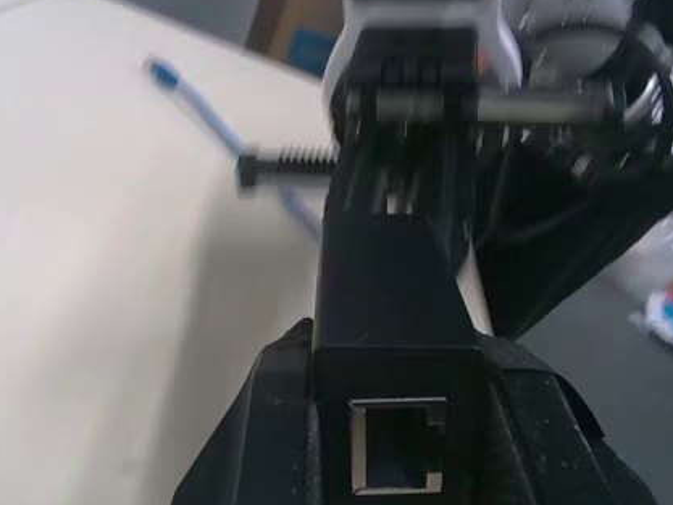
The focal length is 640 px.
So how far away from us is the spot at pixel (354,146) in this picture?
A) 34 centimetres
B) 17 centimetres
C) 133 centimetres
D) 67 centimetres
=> B)
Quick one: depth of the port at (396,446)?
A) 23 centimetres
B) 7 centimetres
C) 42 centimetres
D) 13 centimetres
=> B)
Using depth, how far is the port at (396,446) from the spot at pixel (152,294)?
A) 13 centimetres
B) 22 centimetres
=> B)
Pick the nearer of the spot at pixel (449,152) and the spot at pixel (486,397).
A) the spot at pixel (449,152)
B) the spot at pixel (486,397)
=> B)
